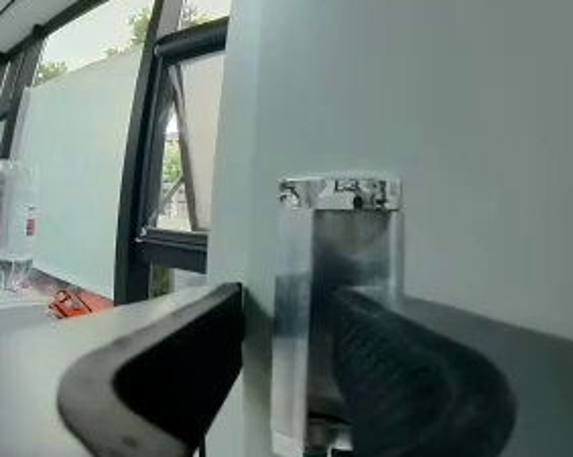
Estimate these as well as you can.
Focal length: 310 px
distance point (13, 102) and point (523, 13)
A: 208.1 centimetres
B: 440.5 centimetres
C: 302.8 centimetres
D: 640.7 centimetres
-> C
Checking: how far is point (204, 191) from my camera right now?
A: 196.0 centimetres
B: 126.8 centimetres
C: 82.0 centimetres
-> B
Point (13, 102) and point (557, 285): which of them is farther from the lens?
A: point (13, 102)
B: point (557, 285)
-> A
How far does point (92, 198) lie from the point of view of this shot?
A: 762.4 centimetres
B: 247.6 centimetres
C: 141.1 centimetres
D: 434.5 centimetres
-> C
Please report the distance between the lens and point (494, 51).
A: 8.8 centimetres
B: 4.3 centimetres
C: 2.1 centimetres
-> A
